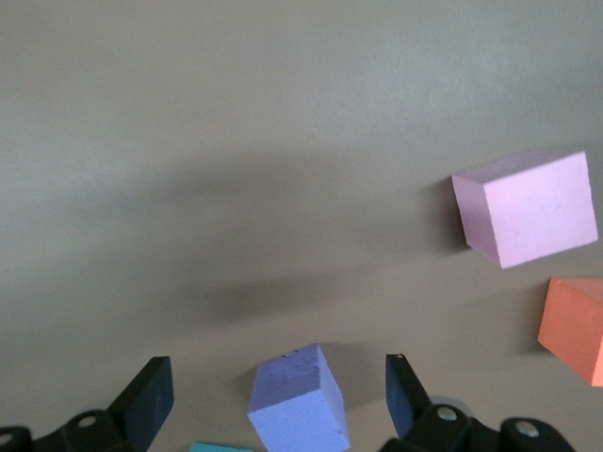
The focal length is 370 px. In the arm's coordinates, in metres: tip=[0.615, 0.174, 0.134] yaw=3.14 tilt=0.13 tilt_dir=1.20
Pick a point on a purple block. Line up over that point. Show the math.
Purple block: at (299, 399)
Where the gripper would land: (296, 260)
Offset right in the picture ~ 0.004 m
Offset up in the picture ~ -0.088 m
Picture right, in the arm's axes = (cos(yaw), sin(yaw)) = (cos(3.14), sin(3.14)) = (-1.000, 0.002)
Picture up, in the arm's axes = (-sin(yaw), cos(yaw)) = (-0.002, -1.000)
Move = offset right * picture right + offset up * picture up = 0.004 * (-1.000, 0.002) + (-0.088) * (-0.002, -1.000) = (-0.004, 0.088) m
Goal = tip + move = (0.615, 0.174) + (-0.004, 0.088) = (0.611, 0.262) m
Length of the move = sqrt((-0.004)**2 + 0.088**2) = 0.088 m
Lined up before moving (within 0.02 m)? 0.088 >= 0.02, so no
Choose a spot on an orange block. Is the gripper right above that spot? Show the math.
Orange block: at (577, 330)
Where the gripper would land: (296, 260)
Offset right in the picture ~ 0.211 m
Offset up in the picture ~ -0.044 m
Picture right, in the arm's axes = (cos(yaw), sin(yaw)) = (cos(3.14), sin(3.14)) = (-1.000, 0.002)
Picture up, in the arm's axes = (-sin(yaw), cos(yaw)) = (-0.002, -1.000)
Move = offset right * picture right + offset up * picture up = 0.211 * (-1.000, 0.002) + (-0.044) * (-0.002, -1.000) = (-0.211, 0.044) m
Goal = tip + move = (0.615, 0.174) + (-0.211, 0.044) = (0.404, 0.218) m
Length of the move = sqrt((-0.211)**2 + 0.044**2) = 0.216 m
Lined up (within 0.02 m)? 0.216 >= 0.02, so no
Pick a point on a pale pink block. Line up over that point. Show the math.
Pale pink block: at (528, 206)
Where the gripper would land: (296, 260)
Offset right in the picture ~ 0.151 m
Offset up in the picture ~ 0.054 m
Picture right, in the arm's axes = (cos(yaw), sin(yaw)) = (cos(3.14), sin(3.14)) = (-1.000, 0.002)
Picture up, in the arm's axes = (-sin(yaw), cos(yaw)) = (-0.002, -1.000)
Move = offset right * picture right + offset up * picture up = 0.151 * (-1.000, 0.002) + 0.054 * (-0.002, -1.000) = (-0.151, -0.054) m
Goal = tip + move = (0.615, 0.174) + (-0.151, -0.054) = (0.464, 0.120) m
Length of the move = sqrt((-0.151)**2 + (-0.054)**2) = 0.160 m
Lined up before moving (within 0.02 m)? 0.160 >= 0.02, so no
